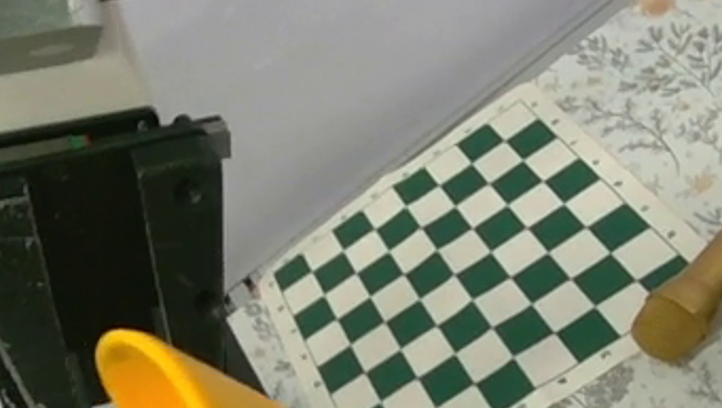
(1) Please determine whether pixel x=661, y=197 is closer to the camera than pixel x=75, y=373.
Solution: No.
(2) What's the depth to pixel x=691, y=85?
Solution: 33.0 inches.
(3) Depth to pixel x=96, y=212, please.
Solution: 9.5 inches.
(4) Is pixel x=238, y=311 or is pixel x=648, y=371 the farther one from the camera?
Solution: Pixel x=238, y=311.
(5) What's the distance to pixel x=208, y=343 from the camera position?
Solution: 9.9 inches.
(6) Judging from the image, how far is pixel x=238, y=311 from pixel x=661, y=197?
Solution: 16.1 inches.
